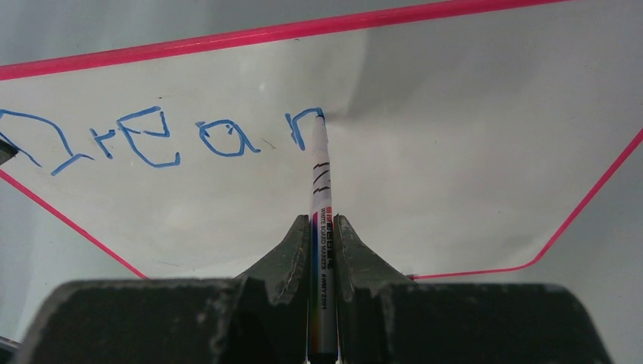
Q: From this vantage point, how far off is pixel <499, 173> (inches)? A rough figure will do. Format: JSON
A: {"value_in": 9}
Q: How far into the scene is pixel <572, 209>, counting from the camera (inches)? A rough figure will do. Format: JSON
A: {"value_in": 11}
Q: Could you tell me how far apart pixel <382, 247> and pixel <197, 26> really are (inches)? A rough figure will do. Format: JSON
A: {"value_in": 13}
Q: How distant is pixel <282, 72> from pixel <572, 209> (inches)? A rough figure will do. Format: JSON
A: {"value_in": 10}
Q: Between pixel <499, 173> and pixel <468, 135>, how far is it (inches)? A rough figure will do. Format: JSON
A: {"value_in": 2}
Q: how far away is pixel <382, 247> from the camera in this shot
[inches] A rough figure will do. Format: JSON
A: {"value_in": 12}
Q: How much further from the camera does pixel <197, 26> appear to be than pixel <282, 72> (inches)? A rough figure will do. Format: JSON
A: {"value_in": 9}
